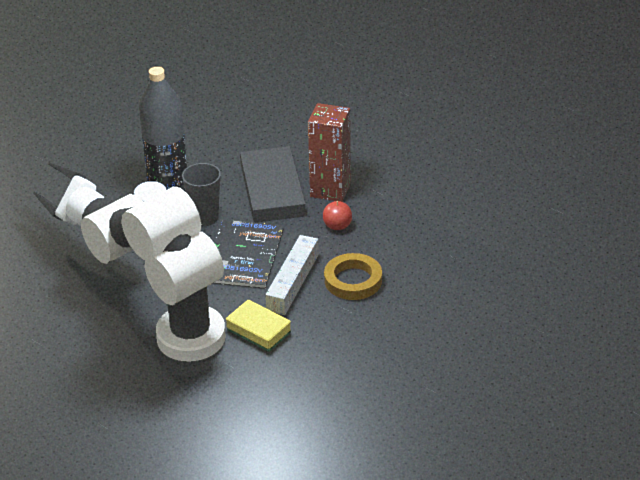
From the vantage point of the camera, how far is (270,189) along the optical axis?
3274mm

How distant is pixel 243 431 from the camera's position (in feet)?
9.123

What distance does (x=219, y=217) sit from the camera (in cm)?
325.9

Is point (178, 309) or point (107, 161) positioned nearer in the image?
point (178, 309)

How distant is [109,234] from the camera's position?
9.754 feet

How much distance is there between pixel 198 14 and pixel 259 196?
817mm

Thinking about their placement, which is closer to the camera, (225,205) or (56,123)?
(225,205)

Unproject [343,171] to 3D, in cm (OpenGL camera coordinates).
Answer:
(4.9, 14.4, -325.3)

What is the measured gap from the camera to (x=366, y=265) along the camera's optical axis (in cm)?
310.2

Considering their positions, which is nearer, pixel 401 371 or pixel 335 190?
pixel 401 371

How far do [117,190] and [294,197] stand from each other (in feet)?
1.293

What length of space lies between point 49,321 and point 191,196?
0.399 meters

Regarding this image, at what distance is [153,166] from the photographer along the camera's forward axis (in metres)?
3.238

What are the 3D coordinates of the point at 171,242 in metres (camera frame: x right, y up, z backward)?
(-0.271, -0.005, -2.816)

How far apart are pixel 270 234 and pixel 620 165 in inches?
31.21

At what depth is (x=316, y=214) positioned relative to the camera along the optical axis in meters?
3.261

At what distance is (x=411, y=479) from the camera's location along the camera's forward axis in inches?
105.69
